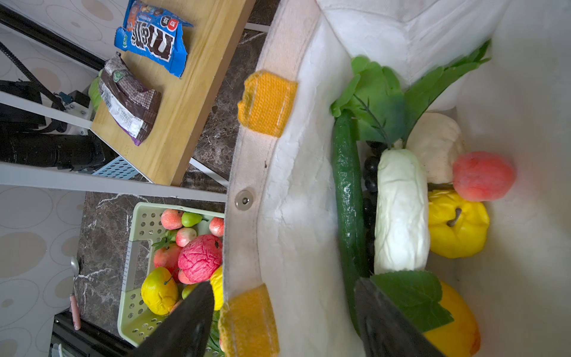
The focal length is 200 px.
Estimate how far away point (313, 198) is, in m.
0.202
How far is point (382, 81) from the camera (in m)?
0.161
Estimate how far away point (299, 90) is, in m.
0.150
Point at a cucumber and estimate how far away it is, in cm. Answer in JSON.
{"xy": [346, 155], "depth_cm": 19.4}
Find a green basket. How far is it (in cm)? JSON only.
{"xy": [137, 321], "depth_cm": 35.1}
